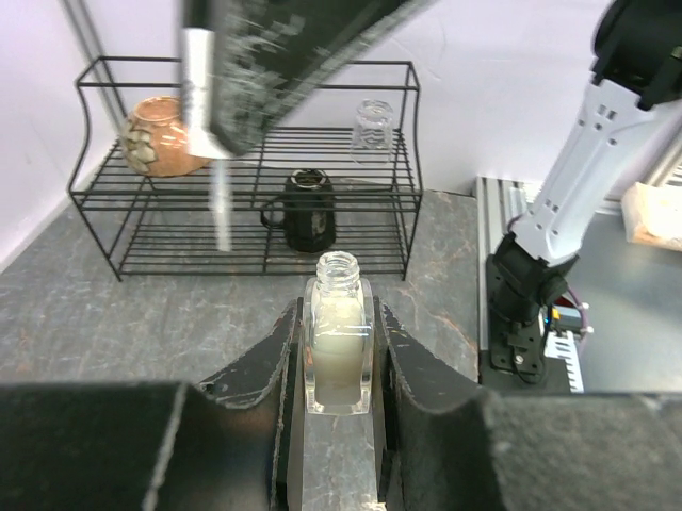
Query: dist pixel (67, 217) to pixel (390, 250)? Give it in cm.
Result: 54.8
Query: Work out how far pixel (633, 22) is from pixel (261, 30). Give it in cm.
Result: 35.3
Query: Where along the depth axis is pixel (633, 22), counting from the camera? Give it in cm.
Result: 32.0
